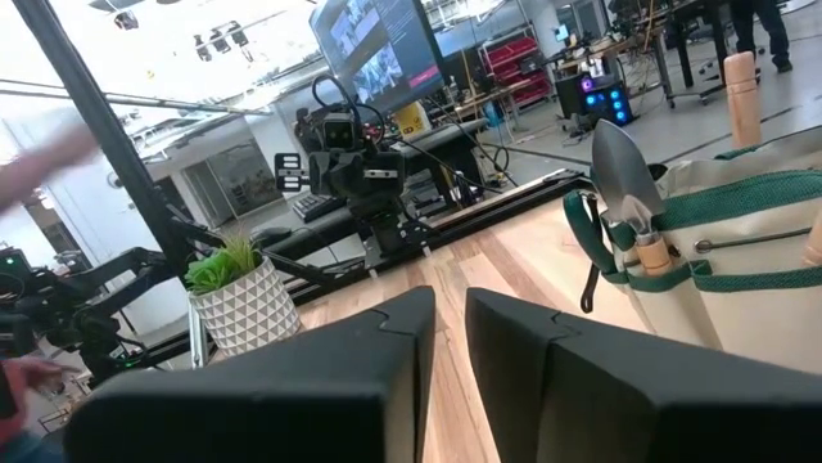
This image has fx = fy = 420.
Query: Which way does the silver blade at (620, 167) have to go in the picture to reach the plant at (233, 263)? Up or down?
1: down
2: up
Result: 1
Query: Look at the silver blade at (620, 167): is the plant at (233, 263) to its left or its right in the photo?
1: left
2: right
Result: 1
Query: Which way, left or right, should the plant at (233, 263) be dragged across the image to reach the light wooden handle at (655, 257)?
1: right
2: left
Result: 1
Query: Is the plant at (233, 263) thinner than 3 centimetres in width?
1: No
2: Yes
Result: 1
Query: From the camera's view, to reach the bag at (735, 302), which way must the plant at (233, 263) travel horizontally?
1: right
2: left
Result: 1
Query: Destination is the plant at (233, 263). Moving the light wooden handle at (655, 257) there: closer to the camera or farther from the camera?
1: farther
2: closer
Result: 1
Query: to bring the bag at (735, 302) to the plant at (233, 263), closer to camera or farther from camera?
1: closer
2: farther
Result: 2
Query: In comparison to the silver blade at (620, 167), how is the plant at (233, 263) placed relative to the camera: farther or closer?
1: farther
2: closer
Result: 1
